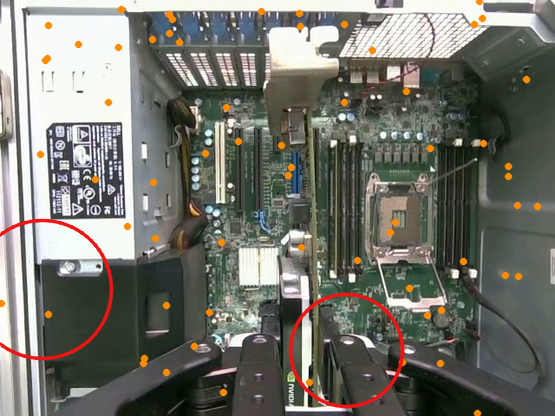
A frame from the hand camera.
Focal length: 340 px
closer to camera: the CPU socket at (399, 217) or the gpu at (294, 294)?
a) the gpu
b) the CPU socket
a
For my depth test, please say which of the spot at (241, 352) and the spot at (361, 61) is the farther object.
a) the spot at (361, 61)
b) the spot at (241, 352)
a
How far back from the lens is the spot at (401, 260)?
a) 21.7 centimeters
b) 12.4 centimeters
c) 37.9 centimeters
c
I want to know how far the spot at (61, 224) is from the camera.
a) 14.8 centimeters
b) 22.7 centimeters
b
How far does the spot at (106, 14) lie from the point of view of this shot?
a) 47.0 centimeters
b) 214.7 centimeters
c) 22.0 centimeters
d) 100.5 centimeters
c
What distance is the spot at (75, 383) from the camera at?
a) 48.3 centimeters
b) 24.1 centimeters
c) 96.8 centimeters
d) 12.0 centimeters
b
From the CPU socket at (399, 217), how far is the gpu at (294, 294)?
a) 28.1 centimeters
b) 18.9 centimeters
a
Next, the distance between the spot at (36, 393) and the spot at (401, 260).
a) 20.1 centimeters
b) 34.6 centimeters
b
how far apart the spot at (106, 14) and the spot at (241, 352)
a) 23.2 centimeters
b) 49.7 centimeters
a
